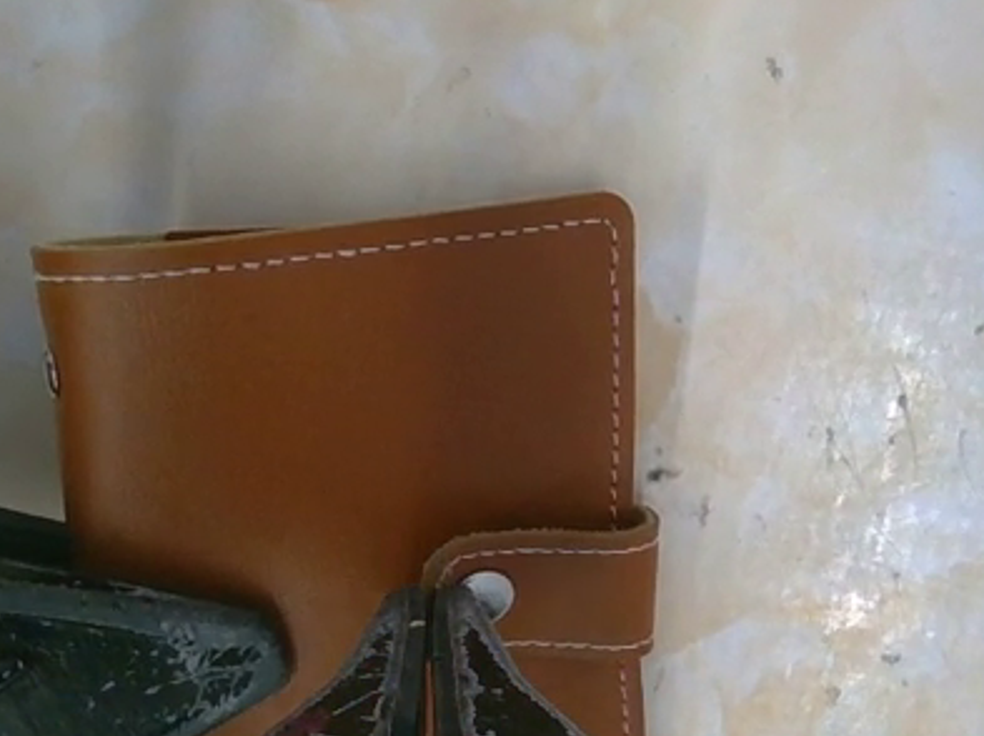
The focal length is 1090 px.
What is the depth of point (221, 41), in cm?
16.3
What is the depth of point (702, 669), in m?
0.174
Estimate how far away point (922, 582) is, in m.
0.166
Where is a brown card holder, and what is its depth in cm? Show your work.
Pixel: (346, 389)
Opposite edges: (76, 536), (635, 485)
Size in pixels = √((635 - 76)² + (536 - 485)²) = 561 px
Real size ≈ 7.8 cm
Distance = focal length · real size / size in pixels = 1090 · 7.8 / 561 = 15.2 cm
